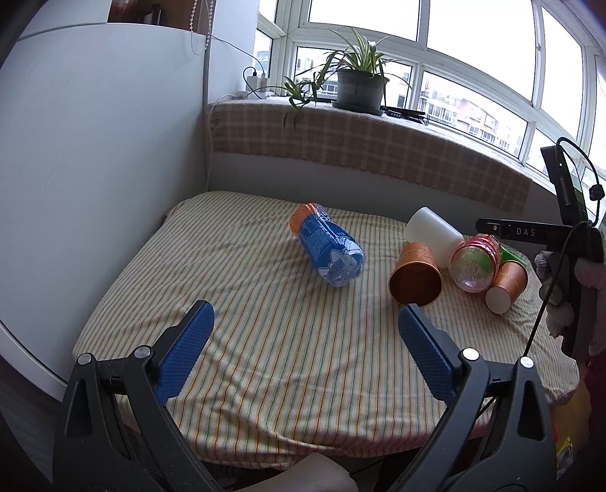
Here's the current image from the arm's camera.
<question>Which would the camera see as farther away: the point at (x=108, y=206) or the point at (x=474, y=231)?</question>
<answer>Of the point at (x=108, y=206) and the point at (x=474, y=231), the one with the larger depth is the point at (x=474, y=231).</answer>
<question>Are the camera and the point at (x=170, y=263) separated by more than 8 inches? Write 1 for yes and 0 for no.</question>
<answer>1</answer>
<question>How much distance separates the camera from the point at (x=456, y=377) in inches? Roughly is fine.</question>
<answer>The point at (x=456, y=377) is at a depth of 2 inches.</answer>
<question>Taking depth into account, what's the distance between the point at (x=327, y=262) and the point at (x=203, y=163) in inches? Roughly is fine.</question>
<answer>The distance separating the point at (x=327, y=262) and the point at (x=203, y=163) is roughly 18 inches.</answer>
